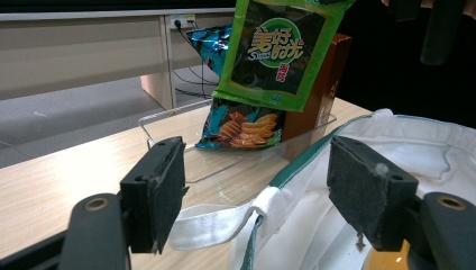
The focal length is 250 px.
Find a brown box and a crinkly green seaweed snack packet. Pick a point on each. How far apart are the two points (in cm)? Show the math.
Brown box: at (301, 122), depth ~ 35.7 cm
Crinkly green seaweed snack packet: at (283, 30), depth ~ 26.3 cm
Difference across the image ~ 10.3 cm
Depth difference = 35.7 - 26.3 = 9.4 cm
Straight-line distance = sqrt(difference across the image**2 + depth difference**2) = sqrt(10.3**2 + 9.4**2) = 13.9 cm
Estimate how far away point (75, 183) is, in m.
0.334
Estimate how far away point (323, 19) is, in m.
0.253
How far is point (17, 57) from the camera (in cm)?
109.6
